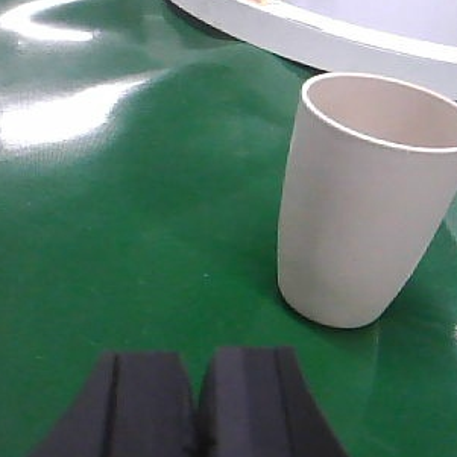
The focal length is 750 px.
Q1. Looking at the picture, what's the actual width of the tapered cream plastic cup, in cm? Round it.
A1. 7

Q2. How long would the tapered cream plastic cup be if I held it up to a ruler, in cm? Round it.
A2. 12

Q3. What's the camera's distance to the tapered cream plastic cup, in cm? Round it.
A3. 30

